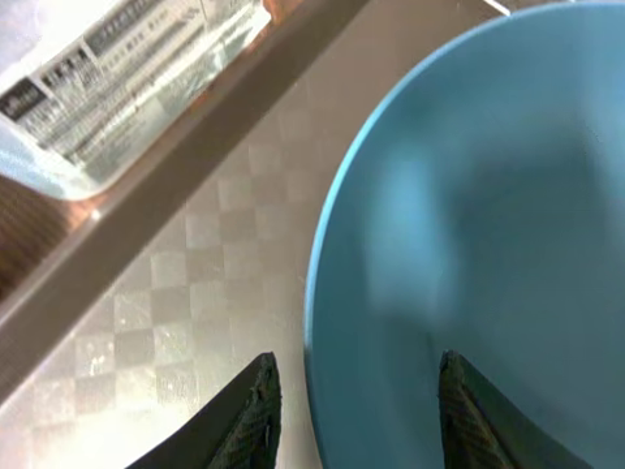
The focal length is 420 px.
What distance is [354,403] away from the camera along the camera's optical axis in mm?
107

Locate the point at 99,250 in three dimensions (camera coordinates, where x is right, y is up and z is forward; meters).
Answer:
(-0.072, -0.006, 0.149)

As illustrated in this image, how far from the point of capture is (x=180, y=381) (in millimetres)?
145

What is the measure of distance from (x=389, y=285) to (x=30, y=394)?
121 mm

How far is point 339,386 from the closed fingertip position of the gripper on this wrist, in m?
0.009

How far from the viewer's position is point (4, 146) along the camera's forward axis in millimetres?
112

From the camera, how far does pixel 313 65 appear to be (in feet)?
0.58

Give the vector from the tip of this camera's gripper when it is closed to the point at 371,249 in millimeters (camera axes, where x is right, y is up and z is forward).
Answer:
(9, 30, 30)

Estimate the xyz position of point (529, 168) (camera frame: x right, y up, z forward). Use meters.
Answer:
(0.081, 0.025, 0.151)

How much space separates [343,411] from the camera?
102 mm

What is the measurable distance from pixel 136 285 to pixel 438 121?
0.381 ft

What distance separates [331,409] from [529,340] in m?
0.09

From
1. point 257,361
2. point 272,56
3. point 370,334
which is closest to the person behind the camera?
point 257,361

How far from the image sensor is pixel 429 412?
12.5 cm

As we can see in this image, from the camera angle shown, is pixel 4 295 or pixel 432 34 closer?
pixel 4 295

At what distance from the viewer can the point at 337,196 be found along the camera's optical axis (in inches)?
4.16

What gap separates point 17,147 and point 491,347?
15.3 centimetres

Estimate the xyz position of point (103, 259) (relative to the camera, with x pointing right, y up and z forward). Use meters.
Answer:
(-0.071, -0.009, 0.150)

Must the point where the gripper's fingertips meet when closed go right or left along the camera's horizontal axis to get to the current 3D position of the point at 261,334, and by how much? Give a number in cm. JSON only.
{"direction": "left", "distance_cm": 2.6}

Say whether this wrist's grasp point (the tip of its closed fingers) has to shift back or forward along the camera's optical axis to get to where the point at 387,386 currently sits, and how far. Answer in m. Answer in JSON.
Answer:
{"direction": "forward", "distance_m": 0.026}

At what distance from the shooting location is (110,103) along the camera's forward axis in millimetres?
128

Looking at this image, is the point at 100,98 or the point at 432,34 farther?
the point at 432,34

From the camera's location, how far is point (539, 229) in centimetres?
15.0

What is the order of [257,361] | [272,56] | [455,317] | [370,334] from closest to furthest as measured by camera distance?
[257,361]
[370,334]
[455,317]
[272,56]

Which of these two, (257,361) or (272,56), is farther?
(272,56)

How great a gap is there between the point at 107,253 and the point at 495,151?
0.14 m

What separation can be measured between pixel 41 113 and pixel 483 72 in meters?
0.12
